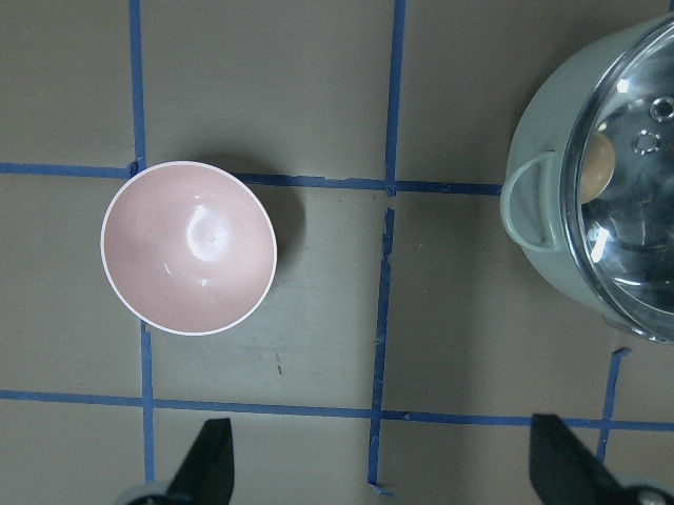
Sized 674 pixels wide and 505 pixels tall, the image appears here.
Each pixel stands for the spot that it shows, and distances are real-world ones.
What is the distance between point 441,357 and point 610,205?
0.690 ft

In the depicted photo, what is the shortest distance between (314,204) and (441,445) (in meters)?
0.286

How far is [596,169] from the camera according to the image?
1.268ft

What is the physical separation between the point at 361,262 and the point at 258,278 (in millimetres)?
102

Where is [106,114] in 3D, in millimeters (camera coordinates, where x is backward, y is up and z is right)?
(-457, 132, -218)

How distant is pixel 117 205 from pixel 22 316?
0.199m

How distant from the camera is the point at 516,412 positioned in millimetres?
507

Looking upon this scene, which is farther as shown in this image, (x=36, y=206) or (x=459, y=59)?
(x=36, y=206)

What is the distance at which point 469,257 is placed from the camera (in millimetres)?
477

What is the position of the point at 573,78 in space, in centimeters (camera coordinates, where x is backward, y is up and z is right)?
(-35.7, 12.9, 17.1)

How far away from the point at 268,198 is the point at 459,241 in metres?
0.190

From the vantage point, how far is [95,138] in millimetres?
462

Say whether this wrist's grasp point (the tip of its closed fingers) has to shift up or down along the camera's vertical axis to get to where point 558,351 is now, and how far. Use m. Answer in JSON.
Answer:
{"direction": "down", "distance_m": 0.041}

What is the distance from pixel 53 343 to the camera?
1.649ft

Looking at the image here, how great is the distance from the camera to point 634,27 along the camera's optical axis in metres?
0.340

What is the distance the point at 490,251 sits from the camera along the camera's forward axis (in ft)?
1.559

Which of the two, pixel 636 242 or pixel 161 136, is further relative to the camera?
pixel 161 136

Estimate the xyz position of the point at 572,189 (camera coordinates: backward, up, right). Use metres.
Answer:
(-0.331, 0.044, 0.158)

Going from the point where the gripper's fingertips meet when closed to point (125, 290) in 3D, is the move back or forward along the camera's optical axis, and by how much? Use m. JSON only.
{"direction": "forward", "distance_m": 0.251}

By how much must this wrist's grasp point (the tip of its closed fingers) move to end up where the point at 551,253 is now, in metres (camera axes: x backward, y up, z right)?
(-0.199, 0.059, 0.143)

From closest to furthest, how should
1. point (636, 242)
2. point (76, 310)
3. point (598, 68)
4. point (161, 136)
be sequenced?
point (598, 68), point (636, 242), point (161, 136), point (76, 310)

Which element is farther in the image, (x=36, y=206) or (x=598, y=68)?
(x=36, y=206)

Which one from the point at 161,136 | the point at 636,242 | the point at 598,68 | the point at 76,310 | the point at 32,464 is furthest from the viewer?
the point at 32,464

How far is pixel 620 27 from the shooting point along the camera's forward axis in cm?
43.4

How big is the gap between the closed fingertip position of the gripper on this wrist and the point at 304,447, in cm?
39.1

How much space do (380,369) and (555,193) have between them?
0.253 m

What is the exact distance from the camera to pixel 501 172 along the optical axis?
0.461 metres
